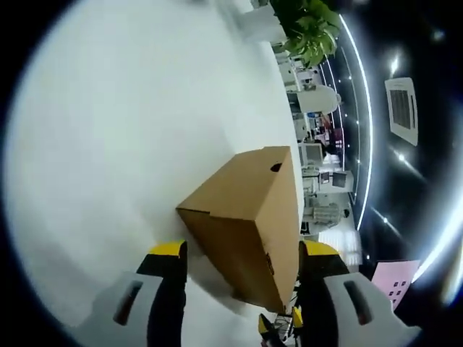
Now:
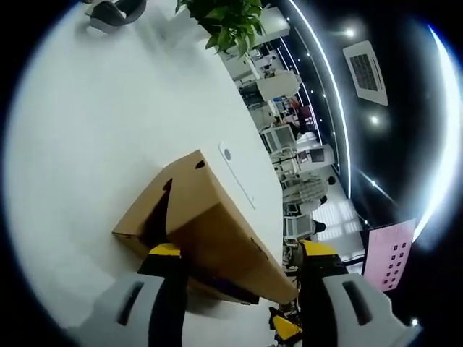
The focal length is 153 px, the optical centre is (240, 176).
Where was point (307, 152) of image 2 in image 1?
[330, 175]
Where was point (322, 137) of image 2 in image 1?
[345, 163]
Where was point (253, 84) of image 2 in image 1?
[293, 94]
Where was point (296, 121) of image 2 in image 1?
[326, 141]
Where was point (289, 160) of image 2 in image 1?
[310, 178]
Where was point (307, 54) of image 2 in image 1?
[349, 77]
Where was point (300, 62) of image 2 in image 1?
[340, 83]
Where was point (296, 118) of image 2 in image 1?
[327, 139]
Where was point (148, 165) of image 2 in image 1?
[223, 146]
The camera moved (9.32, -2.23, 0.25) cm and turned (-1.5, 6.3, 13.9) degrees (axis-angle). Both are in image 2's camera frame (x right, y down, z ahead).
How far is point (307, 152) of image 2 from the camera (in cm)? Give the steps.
In image 1: (330, 175)
Lens distortion: too large to triangulate
Depth by eye ≈ 353.7 cm
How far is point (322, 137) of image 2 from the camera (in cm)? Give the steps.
In image 1: (345, 163)
Lens distortion: too large to triangulate
Depth by eye ≈ 585.5 cm
